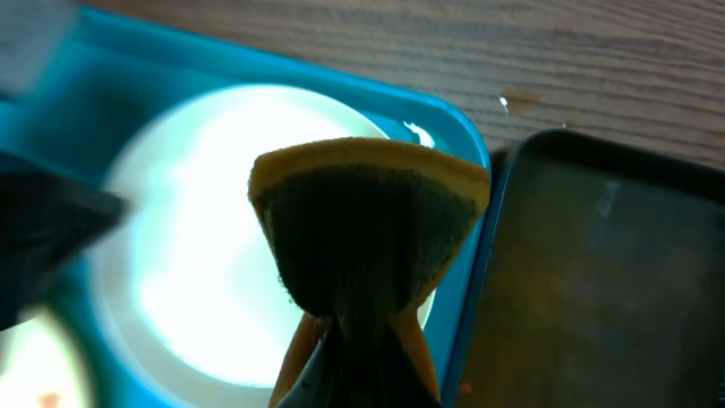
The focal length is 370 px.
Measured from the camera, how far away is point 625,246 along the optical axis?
22.1cm

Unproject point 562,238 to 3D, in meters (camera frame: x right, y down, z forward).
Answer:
(0.122, 0.022, 0.219)

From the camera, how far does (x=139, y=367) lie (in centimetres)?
20.7

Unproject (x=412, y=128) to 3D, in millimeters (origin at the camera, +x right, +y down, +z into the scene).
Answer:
(31, -43, 213)

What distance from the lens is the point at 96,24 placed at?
19.7 centimetres

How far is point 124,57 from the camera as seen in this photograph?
0.203m

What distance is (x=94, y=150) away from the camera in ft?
0.674

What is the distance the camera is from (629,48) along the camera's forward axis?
21.9 cm

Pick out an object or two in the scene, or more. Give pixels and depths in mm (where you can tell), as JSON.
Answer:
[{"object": "black tray", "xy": [599, 282], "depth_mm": 220}, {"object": "sponge", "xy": [368, 215]}]

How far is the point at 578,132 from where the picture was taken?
0.210m

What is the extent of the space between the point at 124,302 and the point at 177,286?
3.1 cm

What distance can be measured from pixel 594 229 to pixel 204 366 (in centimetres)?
24.4

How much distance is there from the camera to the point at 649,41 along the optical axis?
0.220 metres

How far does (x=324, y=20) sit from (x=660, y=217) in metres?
0.233

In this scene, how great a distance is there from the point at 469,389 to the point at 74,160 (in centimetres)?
26.5
